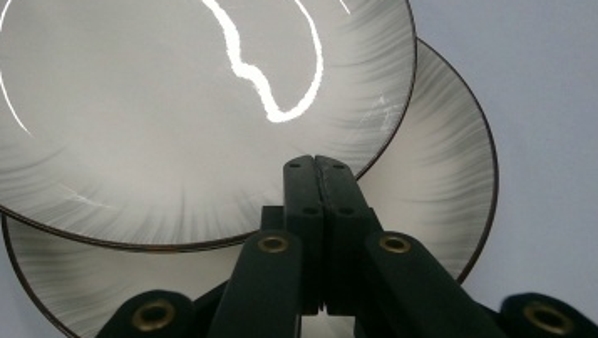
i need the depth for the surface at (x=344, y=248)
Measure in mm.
About 77 millimetres
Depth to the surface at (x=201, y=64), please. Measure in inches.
About 7.1 inches
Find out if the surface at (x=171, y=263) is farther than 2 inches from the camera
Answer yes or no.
Yes
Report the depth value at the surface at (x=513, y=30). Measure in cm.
About 23.3 centimetres
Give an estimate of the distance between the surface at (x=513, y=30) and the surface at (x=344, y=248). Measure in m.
About 0.224 metres
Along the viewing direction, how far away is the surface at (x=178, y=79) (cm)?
About 17.6 centimetres
